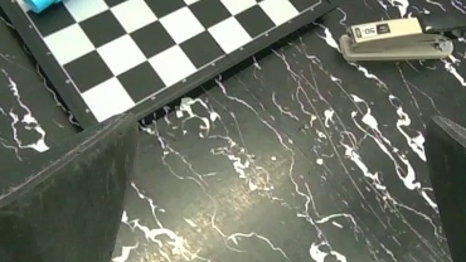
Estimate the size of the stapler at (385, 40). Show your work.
Physical span ≈ 15.5 cm
Edges: (340, 44), (465, 34)
Apparent span = √((465 − 340)² + (44 − 34)²) = 125 px
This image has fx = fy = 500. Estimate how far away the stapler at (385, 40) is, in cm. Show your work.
Depth = focal length × physical span / apparent span = 500 × 15.5 / 125 = 62.0 cm
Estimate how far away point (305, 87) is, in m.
0.549
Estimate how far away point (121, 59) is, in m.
0.483
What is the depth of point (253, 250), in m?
0.446
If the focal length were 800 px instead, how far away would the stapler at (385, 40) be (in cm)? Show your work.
Depth = focal length × physical span / apparent span = 800 × 15.5 / 125 = 99.2 cm
